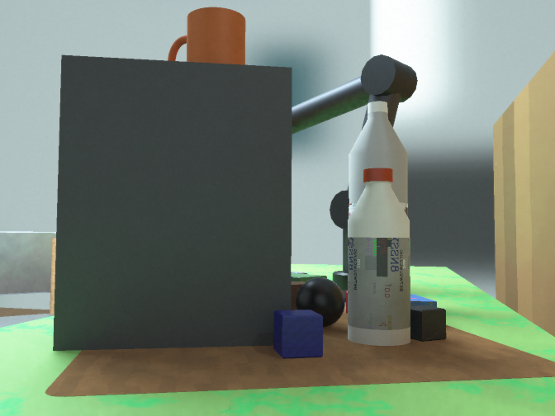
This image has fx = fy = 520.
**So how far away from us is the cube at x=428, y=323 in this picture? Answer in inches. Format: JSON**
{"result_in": 20.8}

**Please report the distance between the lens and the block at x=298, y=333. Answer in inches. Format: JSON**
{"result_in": 17.7}

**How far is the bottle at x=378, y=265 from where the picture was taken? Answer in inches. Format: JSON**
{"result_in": 20.0}

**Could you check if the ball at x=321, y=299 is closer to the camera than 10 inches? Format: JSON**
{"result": false}

